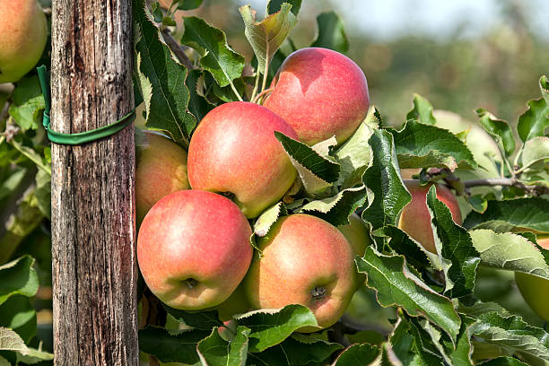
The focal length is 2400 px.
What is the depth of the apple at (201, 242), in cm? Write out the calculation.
Endpoints: (193, 189), (193, 311)
True size ≈ 7.4 cm
Size in the image = 311 - 189 = 122 px
Distance from the camera = focal length × true size / size in the image = 2400 × 7.4 / 122 = 145.6 cm
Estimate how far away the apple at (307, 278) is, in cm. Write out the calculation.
Endpoints: (254, 254), (357, 284)
True size ≈ 6.6 cm
Size in the image = √((357 - 254)² + (284 - 254)²) = 107 px
Distance from the camera = focal length × true size / size in the image = 2400 × 6.6 / 107 = 148.0 cm
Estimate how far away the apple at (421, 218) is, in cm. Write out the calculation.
Endpoints: (437, 185), (436, 253)
True size ≈ 4.4 cm
Size in the image = √((437 - 436)² + (253 - 185)²) = 68 px
Distance from the camera = focal length × true size / size in the image = 2400 × 4.4 / 68 = 155.3 cm
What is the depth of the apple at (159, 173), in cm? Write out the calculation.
Endpoints: (139, 132), (139, 226)
True size ≈ 5.9 cm
Size in the image = 226 - 132 = 94 px
Distance from the camera = focal length × true size / size in the image = 2400 × 5.9 / 94 = 150.6 cm
